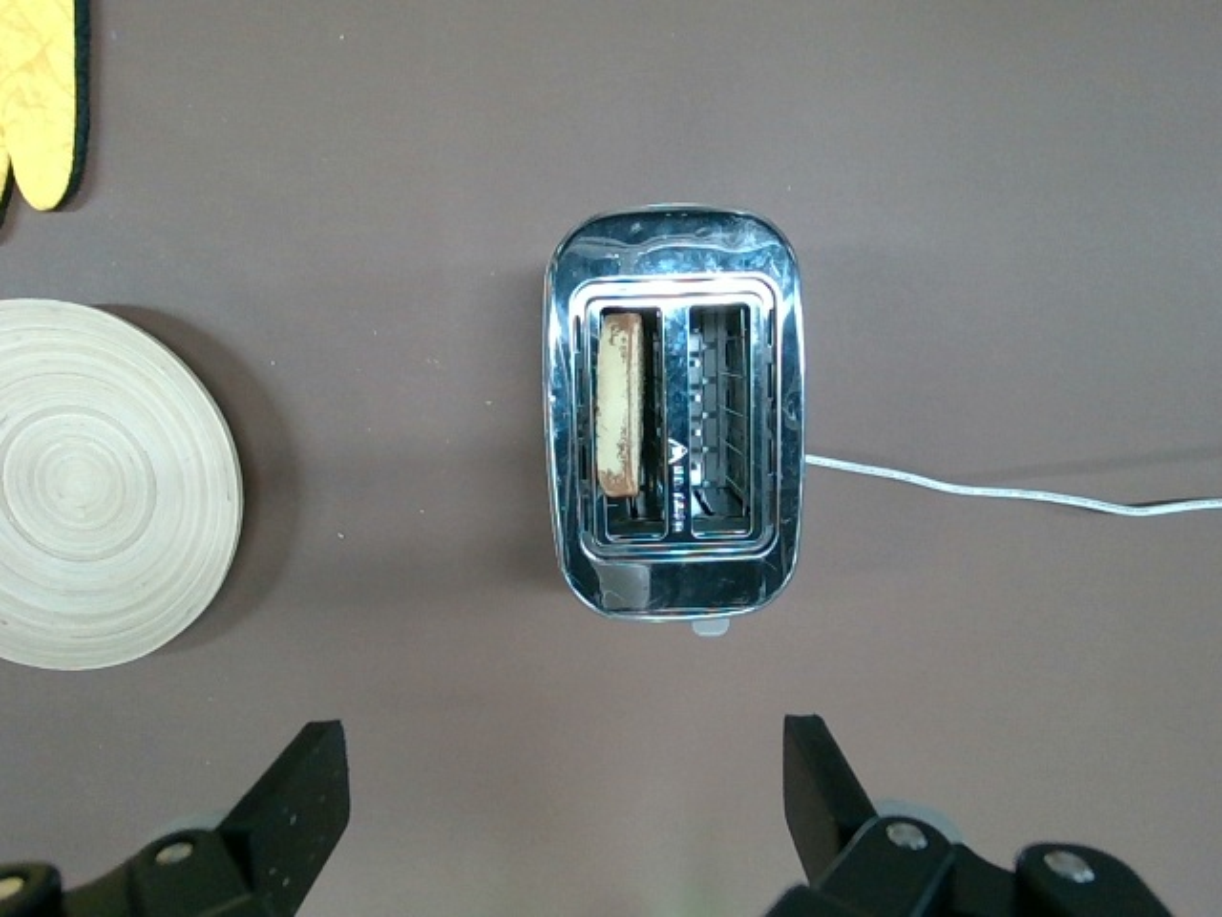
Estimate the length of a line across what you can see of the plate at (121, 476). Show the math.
Actual span ≈ 28.7 cm
Edge pixels: (121, 319), (121, 661)
Span in pixels = 661 - 319 = 342 px
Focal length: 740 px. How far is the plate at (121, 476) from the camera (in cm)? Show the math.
Depth = focal length * actual span / span in pixels = 740 * 28.7 / 342 = 62.1 cm
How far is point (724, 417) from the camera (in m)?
0.54
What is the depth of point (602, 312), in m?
0.44
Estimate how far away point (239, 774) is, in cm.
67.0
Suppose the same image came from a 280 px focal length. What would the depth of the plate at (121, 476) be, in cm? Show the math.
Depth = focal length * actual span / span in pixels = 280 * 28.7 / 342 = 23.5 cm
